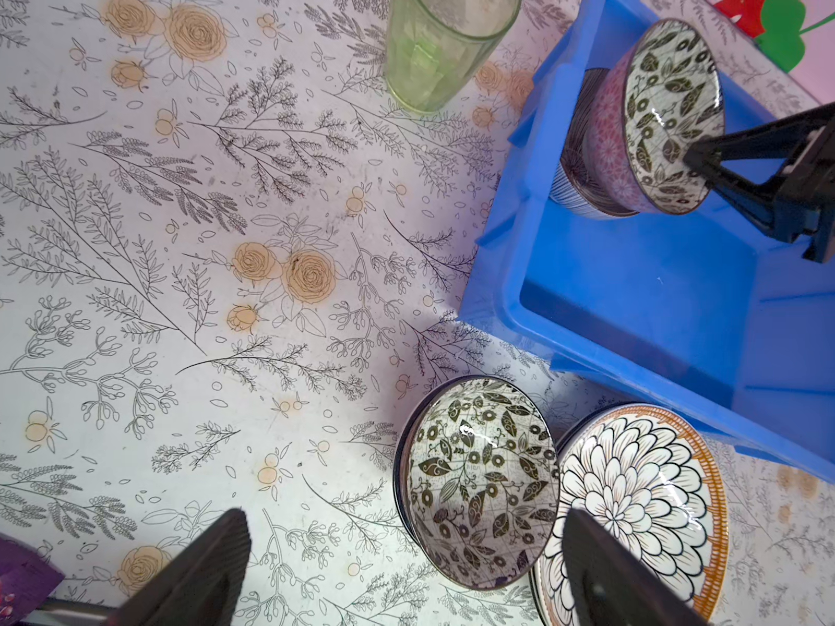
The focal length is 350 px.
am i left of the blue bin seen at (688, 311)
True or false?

True.

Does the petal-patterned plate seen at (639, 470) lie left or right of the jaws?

Right.

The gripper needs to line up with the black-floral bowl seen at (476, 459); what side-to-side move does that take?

5.6 cm right.

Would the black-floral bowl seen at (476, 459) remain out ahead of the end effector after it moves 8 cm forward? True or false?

True.

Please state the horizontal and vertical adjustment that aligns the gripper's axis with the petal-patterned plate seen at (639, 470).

22.1 cm right; 17.0 cm down.

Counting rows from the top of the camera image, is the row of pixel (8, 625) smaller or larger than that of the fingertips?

Larger.

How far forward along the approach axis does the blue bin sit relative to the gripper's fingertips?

27.5 cm.

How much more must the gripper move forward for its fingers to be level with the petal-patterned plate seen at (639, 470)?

17.4 cm.

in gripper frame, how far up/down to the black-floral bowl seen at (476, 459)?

11.9 cm down.

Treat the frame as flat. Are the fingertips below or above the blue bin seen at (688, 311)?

Below.

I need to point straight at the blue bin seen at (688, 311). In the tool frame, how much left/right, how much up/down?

30.3 cm right; 6.3 cm down.

